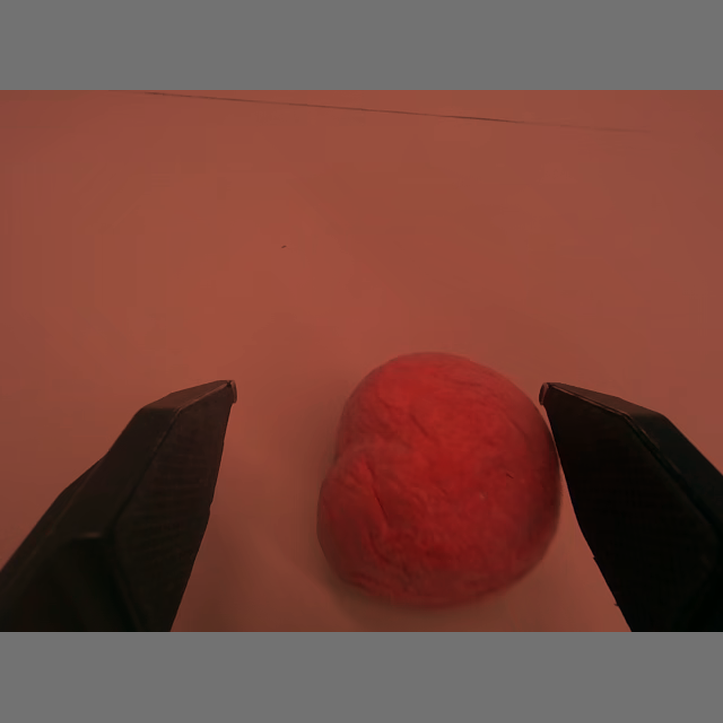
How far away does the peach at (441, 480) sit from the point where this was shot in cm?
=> 7.8 centimeters
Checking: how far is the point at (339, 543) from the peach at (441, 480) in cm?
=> 2.4 centimeters
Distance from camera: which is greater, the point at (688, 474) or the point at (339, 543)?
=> the point at (339, 543)
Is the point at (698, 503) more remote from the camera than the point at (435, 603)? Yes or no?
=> no
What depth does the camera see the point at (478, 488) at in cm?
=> 7.8 centimeters
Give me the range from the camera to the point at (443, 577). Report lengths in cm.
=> 7.6 centimeters
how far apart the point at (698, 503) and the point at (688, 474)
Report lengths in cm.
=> 0.5 centimeters
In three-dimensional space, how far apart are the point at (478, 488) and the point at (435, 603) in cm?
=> 2.3 centimeters
